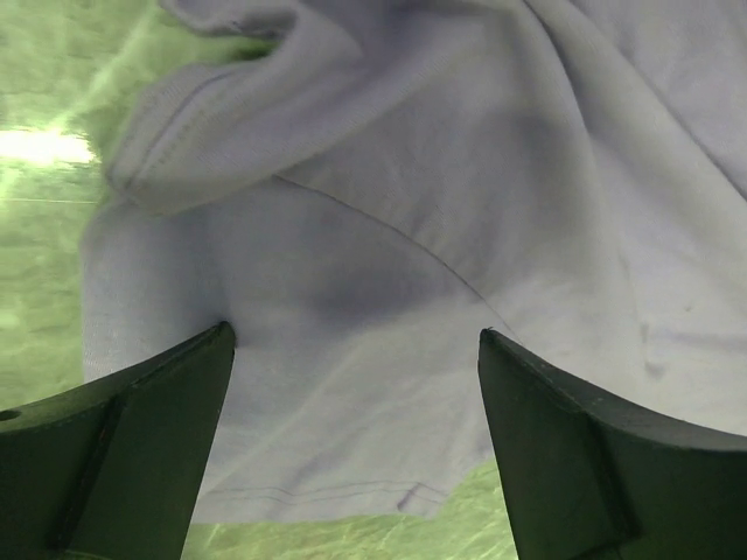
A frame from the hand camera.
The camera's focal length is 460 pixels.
Q1. Determine whether the cloth located at 434,172 is positioned to the right of the gripper in the frame.
(1) Yes
(2) No
A1. 1

Q2. how far in front of the tool tip is the cloth located at 434,172, along the approach
(1) 71 mm
(2) 33 mm
A2. 2

